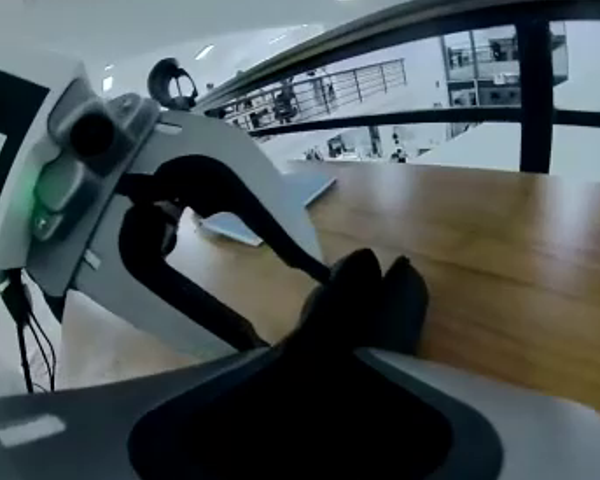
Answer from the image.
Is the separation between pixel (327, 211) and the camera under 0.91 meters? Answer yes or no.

yes

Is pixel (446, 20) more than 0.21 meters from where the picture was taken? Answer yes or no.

yes

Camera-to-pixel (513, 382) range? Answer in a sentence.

I'd estimate 0.125 meters.

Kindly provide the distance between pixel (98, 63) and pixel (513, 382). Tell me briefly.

Roughly 5.211 meters.

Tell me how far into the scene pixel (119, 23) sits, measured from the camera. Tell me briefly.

About 2.645 meters.

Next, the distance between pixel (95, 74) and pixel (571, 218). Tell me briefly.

Looks like 5.355 meters.

